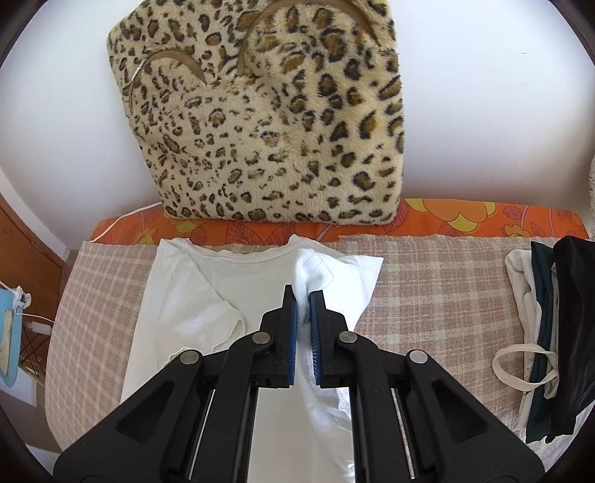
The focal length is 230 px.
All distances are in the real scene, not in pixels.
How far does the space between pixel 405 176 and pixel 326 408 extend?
1.074ft

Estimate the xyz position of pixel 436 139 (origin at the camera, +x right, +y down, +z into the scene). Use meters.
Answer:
(0.200, -0.138, 0.271)

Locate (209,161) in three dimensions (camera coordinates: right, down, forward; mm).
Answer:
(-114, -92, 266)

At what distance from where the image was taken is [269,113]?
0.720ft

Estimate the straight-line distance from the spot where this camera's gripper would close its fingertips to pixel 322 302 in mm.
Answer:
24

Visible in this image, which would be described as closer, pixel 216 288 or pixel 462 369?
pixel 462 369

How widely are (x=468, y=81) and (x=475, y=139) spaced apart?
0.318 ft

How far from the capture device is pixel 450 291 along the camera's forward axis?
0.198 metres

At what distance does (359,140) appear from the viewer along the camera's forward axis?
7.95 inches

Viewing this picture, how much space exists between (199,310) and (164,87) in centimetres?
28.1

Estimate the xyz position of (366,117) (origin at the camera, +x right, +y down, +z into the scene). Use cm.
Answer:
(6.3, -10.8, 18.7)

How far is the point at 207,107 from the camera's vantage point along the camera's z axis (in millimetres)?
220

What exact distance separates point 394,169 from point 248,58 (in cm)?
19.0

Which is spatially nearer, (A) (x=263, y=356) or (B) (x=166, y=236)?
(A) (x=263, y=356)

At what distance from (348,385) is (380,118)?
8.29 inches

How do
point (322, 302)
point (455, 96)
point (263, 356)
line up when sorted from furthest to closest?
point (455, 96) → point (322, 302) → point (263, 356)

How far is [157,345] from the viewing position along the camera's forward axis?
21.5 centimetres

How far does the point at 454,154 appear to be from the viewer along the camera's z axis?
11.02 inches

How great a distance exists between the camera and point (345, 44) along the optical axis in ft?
0.473

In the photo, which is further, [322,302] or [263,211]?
[263,211]

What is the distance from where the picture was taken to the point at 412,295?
0.208 metres

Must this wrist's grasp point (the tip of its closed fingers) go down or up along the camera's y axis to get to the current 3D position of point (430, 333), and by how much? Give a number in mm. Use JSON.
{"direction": "down", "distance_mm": 60}

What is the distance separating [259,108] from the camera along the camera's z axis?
217 mm

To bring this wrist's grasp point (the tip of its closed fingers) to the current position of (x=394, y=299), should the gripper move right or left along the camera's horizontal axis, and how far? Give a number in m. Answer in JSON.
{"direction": "right", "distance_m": 0.094}

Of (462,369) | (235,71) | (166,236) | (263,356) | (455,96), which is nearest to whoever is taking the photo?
(263,356)

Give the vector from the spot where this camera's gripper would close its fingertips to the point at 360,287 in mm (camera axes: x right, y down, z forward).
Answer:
(41, 0, 22)

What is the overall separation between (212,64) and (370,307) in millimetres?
305
